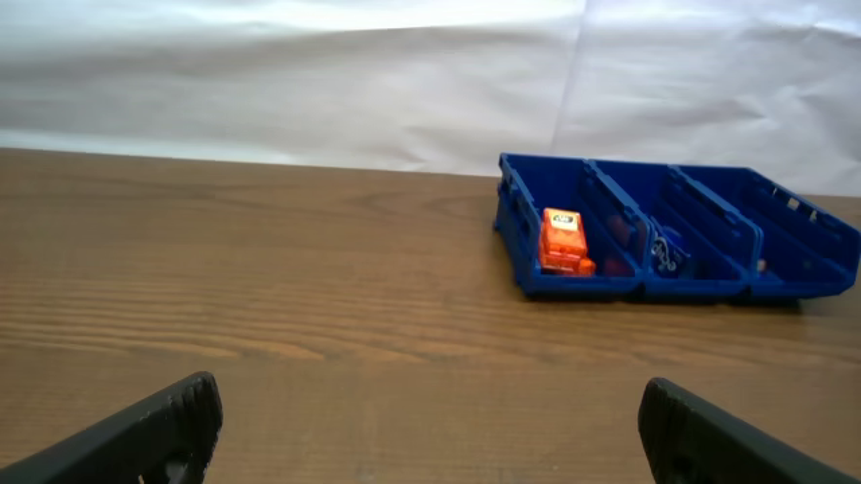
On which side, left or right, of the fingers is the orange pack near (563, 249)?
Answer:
Looks like right.
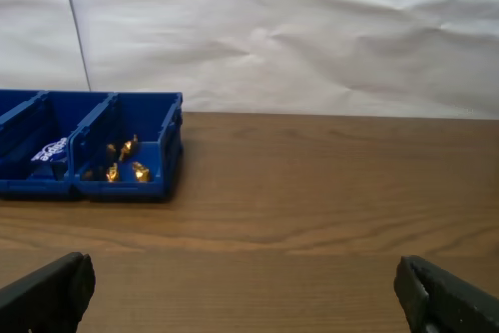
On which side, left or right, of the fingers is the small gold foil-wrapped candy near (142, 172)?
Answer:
Looks like left.
